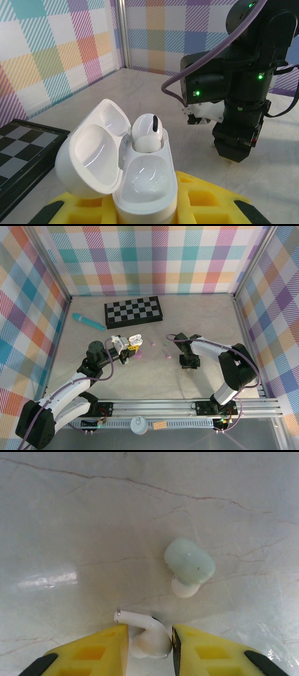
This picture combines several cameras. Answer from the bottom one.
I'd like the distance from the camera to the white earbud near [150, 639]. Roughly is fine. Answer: About 9 cm from the camera.
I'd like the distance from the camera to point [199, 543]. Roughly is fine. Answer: About 8 cm from the camera.
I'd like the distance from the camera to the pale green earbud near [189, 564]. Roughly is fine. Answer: About 7 cm from the camera.
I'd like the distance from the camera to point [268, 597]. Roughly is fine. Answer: About 10 cm from the camera.
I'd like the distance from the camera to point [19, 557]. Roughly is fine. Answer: About 7 cm from the camera.
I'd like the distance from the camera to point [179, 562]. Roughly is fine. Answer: About 7 cm from the camera.
